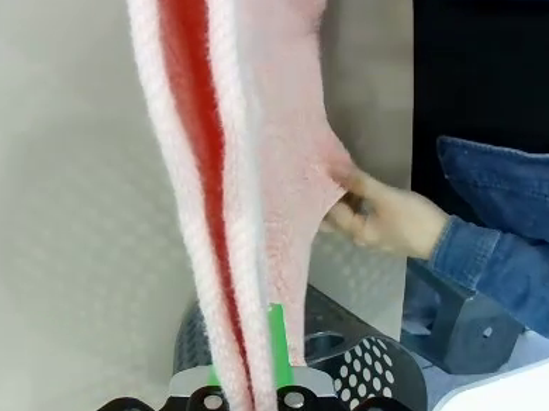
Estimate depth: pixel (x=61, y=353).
I'd estimate 0.533 m.
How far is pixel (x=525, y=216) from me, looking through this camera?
Its depth is about 0.458 m.
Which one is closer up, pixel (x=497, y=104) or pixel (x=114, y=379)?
Pixel (x=497, y=104).
